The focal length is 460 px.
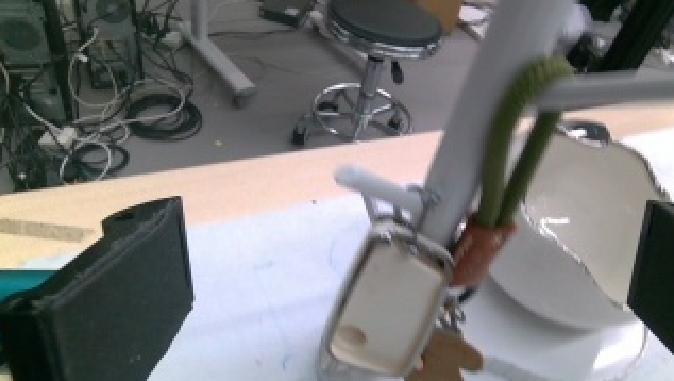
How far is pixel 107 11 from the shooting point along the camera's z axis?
1.369 m

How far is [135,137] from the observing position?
4.469ft

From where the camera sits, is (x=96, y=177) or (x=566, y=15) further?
(x=96, y=177)

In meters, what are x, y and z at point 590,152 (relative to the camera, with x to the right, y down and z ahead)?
(0.168, -0.025, 0.296)

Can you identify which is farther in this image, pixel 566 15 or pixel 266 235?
pixel 266 235

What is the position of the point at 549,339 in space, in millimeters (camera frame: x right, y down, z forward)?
(136, 96, 287)

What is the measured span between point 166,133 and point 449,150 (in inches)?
53.47

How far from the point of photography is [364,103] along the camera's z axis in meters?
1.361

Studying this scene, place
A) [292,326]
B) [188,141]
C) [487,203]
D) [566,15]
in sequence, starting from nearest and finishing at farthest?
1. [566,15]
2. [487,203]
3. [292,326]
4. [188,141]

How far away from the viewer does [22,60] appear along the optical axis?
3.958 ft

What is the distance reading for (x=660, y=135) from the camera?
1.839 feet

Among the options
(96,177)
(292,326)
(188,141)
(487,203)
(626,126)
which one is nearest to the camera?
(487,203)

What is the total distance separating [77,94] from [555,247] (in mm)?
1532

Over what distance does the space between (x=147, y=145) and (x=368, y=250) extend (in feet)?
4.278

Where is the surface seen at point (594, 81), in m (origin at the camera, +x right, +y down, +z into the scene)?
(0.069, -0.029, 0.119)

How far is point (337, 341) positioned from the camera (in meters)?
0.195

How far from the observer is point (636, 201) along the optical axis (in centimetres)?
30.3

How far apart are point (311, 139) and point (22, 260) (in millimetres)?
1209

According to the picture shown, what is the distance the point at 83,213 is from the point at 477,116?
304 millimetres

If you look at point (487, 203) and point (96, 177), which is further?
point (96, 177)

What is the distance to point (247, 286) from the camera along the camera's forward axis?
29.8cm

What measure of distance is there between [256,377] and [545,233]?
176 millimetres

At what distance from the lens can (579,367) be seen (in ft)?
0.902
